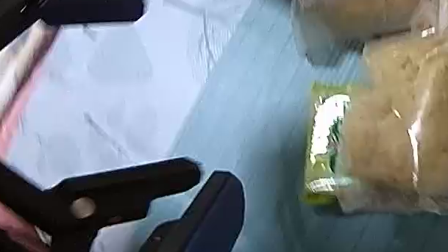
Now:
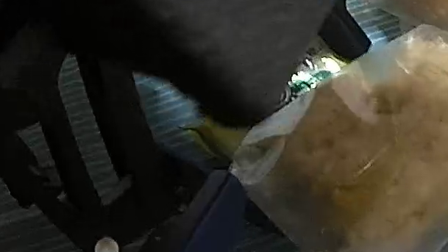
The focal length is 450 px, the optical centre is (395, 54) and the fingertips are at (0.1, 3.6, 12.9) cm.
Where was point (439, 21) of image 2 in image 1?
[375, 22]
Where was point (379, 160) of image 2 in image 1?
[402, 142]
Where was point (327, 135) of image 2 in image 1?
[370, 149]
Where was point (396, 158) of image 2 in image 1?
[408, 134]
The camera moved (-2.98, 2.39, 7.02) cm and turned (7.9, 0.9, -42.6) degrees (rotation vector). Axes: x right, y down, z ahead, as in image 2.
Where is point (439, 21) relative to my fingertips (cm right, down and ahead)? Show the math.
Match in image 1: (375, 22)
Lens distortion: small
Corrected for the turn = (375, 22) rotated by (-7.9, -0.9, 42.6) degrees = (373, 71)
Shift in x = 373 - 439 = -66 px
Pixels from centre = 373 - 395 = -22 px
Depth = (focal length × move right - pixels from centre × move ahead) / shift = (450 × (-2.98) - (-22) × 7.02) / (-66) = (-1341 - (-154.44)) / (-66) = -1186.56 / (-66) = 18.0 cm
Right of the camera = (x - centre x) × depth / focal length = (439 - 395) × 18.0 / 450 = 1.8 cm
Down from the camera = (y - centre y) × depth / focal length = (21 - 54) × 18.0 / 450 = -1.3 cm
From the fingertips = (right, down, depth) - fingertips = (1.8, -1.3, 18.0) - (0.1, 3.6, 12.9) = (1.7, -4.9, 5.1) cm
If I closed now, would that point be between the fingertips? no
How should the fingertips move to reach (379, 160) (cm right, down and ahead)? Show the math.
Match in image 1: (402, 142)
Lens distortion: small
Corrected for the turn = (402, 142) rotated by (-7.9, -0.9, 42.6) degrees = (309, 181)
Shift in x = 309 - 379 = -70 px
Pixels from centre = 309 - 395 = -86 px
Depth = (focal length × move right - pixels from centre × move ahead) / shift = (450 × (-2.98) - (-86) × 7.02) / (-70) = (-1341 - (-603.72)) / (-70) = -737.28 / (-70) = 10.5 cm
Right of the camera = (x - centre x) × depth / focal length = (379 - 395) × 10.5 / 450 = -0.4 cm
Down from the camera = (y - centre y) × depth / focal length = (160 - 54) × 10.5 / 450 = 2.5 cm
From the fingertips = (right, down, depth) - fingertips = (-0.4, 2.5, 10.5) - (0.1, 3.6, 12.9) = (-0.5, -1.1, -2.4) cm
If I closed now, would that point be between the fingertips? maybe
